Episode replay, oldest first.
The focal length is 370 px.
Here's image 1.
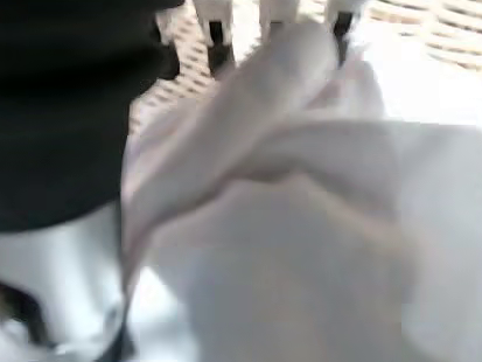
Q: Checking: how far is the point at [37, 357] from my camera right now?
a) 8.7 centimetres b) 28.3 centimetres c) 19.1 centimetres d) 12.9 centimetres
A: a) 8.7 centimetres
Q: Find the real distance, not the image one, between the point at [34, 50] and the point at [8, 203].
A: 2.6 centimetres
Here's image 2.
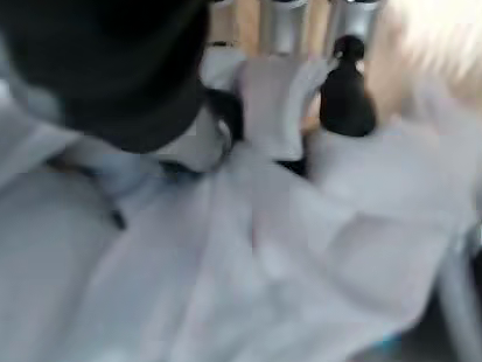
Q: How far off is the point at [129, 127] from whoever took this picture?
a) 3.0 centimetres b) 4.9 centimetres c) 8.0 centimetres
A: c) 8.0 centimetres
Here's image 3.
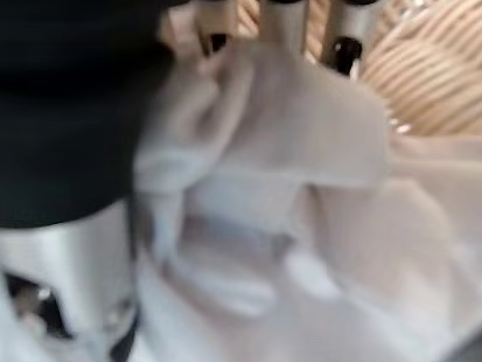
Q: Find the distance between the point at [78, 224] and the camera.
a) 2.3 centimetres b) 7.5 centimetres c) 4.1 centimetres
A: b) 7.5 centimetres
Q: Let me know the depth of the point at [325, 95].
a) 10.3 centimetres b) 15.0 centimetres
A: a) 10.3 centimetres
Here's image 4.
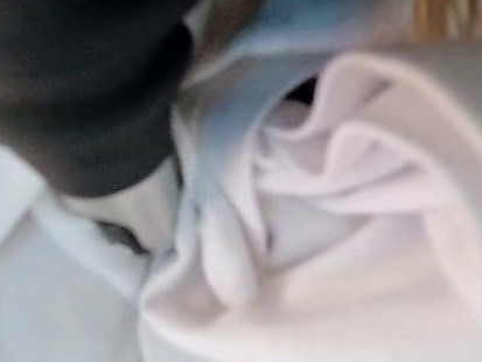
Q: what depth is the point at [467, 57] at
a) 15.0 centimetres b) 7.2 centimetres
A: b) 7.2 centimetres
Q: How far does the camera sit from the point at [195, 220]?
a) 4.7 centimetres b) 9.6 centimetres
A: b) 9.6 centimetres
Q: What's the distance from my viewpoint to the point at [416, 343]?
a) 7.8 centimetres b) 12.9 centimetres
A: a) 7.8 centimetres
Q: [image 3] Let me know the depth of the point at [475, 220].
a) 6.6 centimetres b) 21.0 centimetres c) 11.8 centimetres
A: c) 11.8 centimetres
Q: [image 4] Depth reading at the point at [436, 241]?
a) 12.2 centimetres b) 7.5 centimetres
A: b) 7.5 centimetres
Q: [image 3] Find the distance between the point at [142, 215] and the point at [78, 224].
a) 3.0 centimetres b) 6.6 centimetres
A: a) 3.0 centimetres
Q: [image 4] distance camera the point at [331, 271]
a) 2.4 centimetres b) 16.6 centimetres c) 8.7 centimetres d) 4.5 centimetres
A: c) 8.7 centimetres
